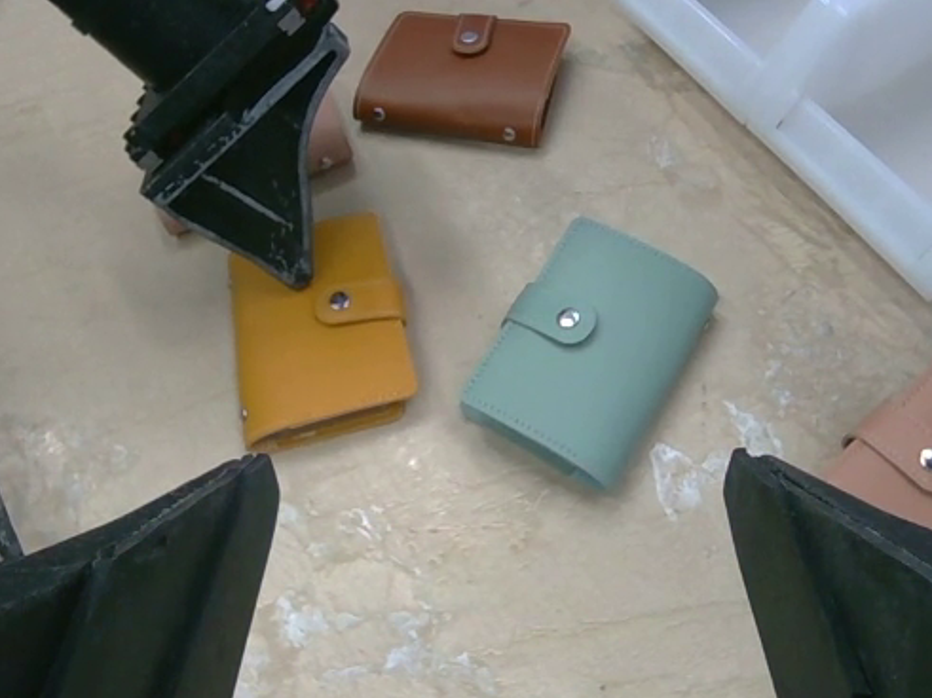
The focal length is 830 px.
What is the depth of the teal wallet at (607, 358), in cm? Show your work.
True size ≈ 7.7 cm
Opposite edges: (514, 306), (669, 393)
Size in pixels = √((669 - 514)² + (393 - 306)²) = 178 px
Distance = focal length · true size / size in pixels = 830 · 7.7 / 178 = 35.9 cm
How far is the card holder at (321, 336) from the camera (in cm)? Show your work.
True size ≈ 7.9 cm
Opposite edges: (236, 344), (405, 319)
Size in pixels = √((405 - 236)² + (344 - 319)²) = 171 px
Distance = focal length · true size / size in pixels = 830 · 7.9 / 171 = 38.3 cm
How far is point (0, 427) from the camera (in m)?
0.392
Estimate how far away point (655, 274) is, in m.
0.368
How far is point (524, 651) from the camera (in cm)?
32.1
